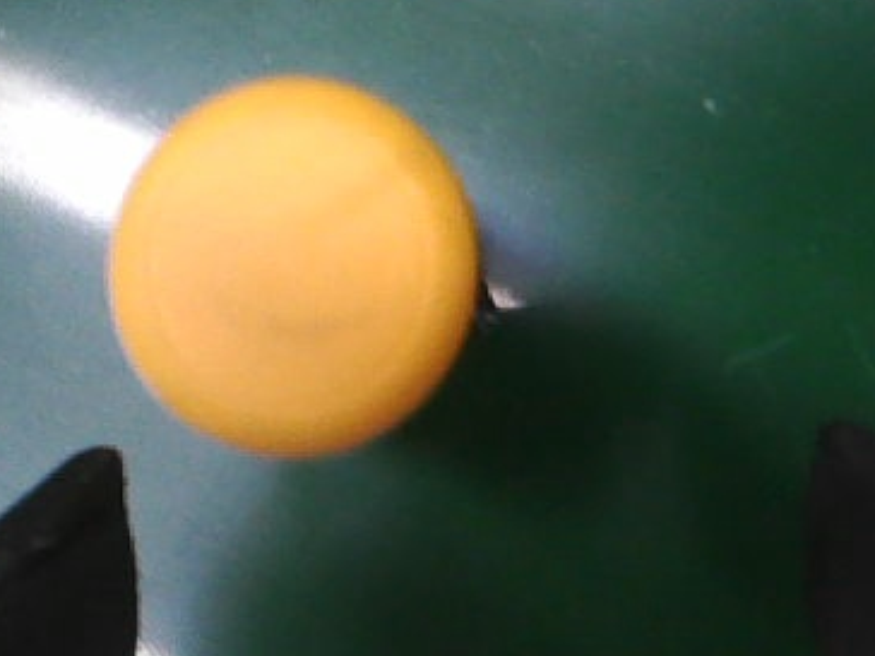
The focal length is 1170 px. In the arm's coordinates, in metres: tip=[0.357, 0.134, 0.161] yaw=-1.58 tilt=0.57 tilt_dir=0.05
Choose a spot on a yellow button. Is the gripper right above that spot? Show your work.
Yellow button: at (294, 263)
Going straight down, the gripper lands at: (499, 499)
Gap right in the image ≈ -0.015 m
Gap up in the image ≈ 0.024 m
Image right, in the arm's axes = (cos(yaw), sin(yaw)) = (cos(-1.58), sin(-1.58)) = (-0.009, -1.000)
Image up, in the arm's axes = (-sin(yaw), cos(yaw)) = (1.000, -0.009)
Move = gap right × image right + gap up × image up = -0.015 × (-0.009, -1.000) + 0.024 × (1.000, -0.009) = (0.024, 0.015) m
Target = tip + move = (0.357, 0.134) + (0.024, 0.015) = (0.381, 0.149) m
Distance to move = √(0.024² + 0.015²) = 0.028 m
Lined up (within 0.02 m)? 0.028 ≥ 0.02, so no
